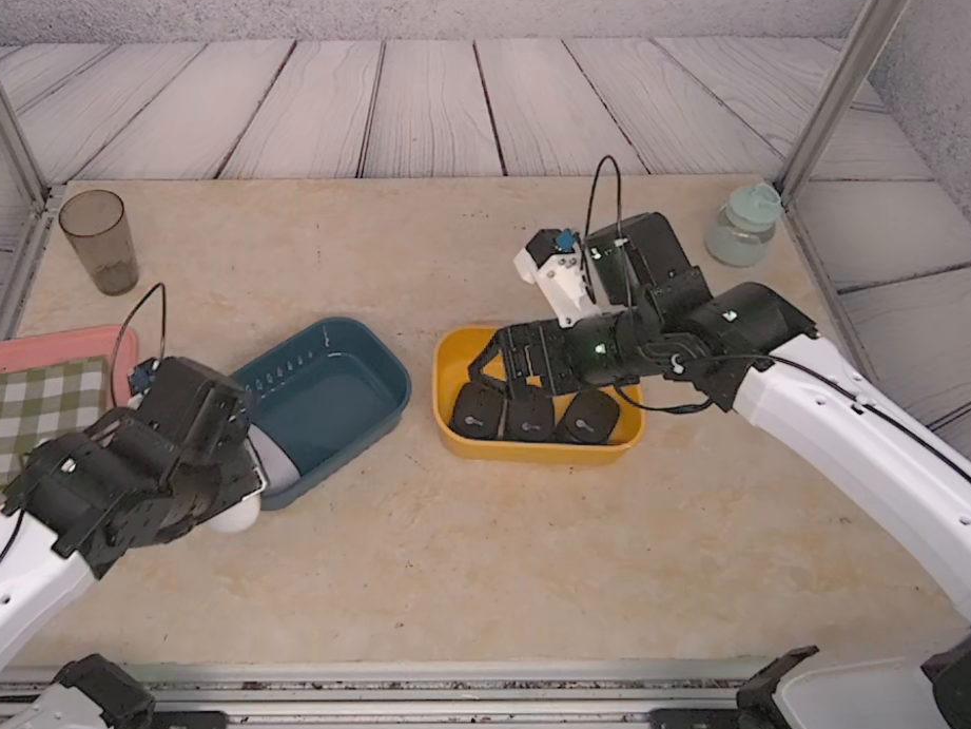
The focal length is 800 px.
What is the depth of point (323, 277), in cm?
113.9
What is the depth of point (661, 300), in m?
0.595
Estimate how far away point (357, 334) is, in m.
0.989
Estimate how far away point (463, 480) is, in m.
0.931
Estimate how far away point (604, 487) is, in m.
0.924
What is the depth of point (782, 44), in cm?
109.1
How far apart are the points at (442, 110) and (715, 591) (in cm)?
70.5
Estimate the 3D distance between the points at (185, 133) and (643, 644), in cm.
88.9
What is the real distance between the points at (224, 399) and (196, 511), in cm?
11.0
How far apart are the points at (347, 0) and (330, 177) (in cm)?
31.2
